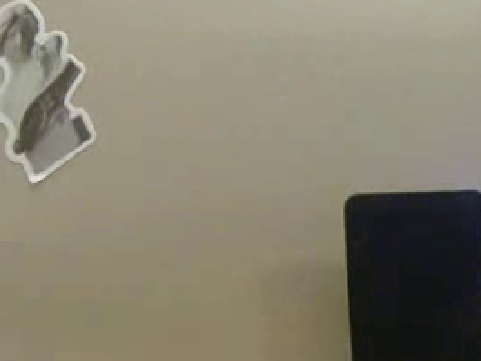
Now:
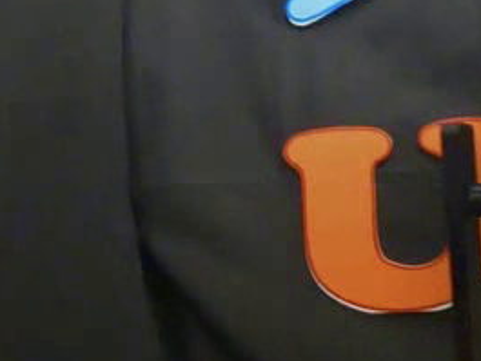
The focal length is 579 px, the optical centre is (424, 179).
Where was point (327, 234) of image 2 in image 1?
hidden
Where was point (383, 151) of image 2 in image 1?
hidden
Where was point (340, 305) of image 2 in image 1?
out of view
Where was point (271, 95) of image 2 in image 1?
out of view
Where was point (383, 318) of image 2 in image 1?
out of view
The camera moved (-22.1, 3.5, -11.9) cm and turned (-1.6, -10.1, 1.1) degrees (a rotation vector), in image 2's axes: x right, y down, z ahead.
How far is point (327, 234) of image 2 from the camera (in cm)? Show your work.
Match in image 1: hidden, so can't triangulate
Estimated depth ≈ 80.5 cm
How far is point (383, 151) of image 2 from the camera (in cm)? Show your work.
Match in image 1: hidden, so can't triangulate
Estimated depth ≈ 79.9 cm
